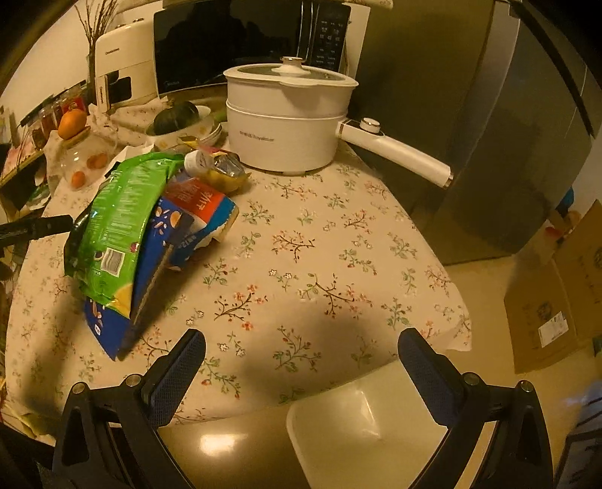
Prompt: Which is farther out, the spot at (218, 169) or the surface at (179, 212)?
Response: the spot at (218, 169)

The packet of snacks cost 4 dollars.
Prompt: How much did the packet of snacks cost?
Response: 4 dollars

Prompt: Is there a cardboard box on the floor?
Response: Yes, on the right.

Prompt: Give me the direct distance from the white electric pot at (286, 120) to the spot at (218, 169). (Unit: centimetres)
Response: roughly 12.4 centimeters

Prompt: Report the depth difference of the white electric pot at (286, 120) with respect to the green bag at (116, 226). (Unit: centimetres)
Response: roughly 12.0 centimeters

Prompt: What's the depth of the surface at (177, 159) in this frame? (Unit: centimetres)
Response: roughly 20.4 centimeters

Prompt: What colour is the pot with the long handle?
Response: The pot is white.

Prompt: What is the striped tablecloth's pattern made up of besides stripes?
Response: It's floral, not striped.

